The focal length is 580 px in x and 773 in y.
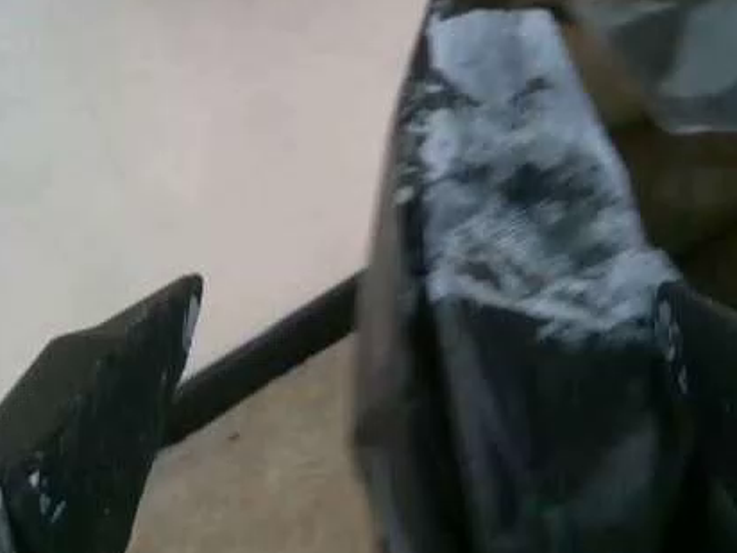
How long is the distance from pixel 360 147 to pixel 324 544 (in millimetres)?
275

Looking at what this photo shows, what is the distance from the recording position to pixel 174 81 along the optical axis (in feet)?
1.50

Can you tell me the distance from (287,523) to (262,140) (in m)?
0.26

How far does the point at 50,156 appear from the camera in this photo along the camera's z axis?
1.450 feet

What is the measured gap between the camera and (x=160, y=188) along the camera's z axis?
1.601 ft

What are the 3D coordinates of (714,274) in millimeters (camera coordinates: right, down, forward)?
(122, 0, 201)

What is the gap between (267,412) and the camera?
604 millimetres

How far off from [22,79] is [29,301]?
5.62 inches

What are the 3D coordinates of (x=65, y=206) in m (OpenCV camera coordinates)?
(-0.239, -0.041, 0.461)

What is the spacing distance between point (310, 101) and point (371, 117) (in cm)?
6.2

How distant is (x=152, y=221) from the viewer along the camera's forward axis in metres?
0.50

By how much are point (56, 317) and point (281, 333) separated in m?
0.21

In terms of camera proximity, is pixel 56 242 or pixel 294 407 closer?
pixel 56 242

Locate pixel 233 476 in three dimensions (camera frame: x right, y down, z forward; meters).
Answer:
(-0.132, 0.148, 0.567)

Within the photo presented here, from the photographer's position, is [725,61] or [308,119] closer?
[725,61]

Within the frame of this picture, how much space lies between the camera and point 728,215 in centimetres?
19.8

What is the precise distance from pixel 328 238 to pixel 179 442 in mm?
222

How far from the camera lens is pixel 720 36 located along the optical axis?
21.5cm

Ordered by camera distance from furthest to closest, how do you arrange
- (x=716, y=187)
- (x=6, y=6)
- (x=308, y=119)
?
(x=308, y=119) → (x=6, y=6) → (x=716, y=187)

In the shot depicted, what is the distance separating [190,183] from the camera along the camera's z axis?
1.632ft

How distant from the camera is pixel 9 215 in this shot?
44.7cm

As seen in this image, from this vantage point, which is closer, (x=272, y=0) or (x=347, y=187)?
(x=272, y=0)

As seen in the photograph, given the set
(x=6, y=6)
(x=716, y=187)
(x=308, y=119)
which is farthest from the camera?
(x=308, y=119)
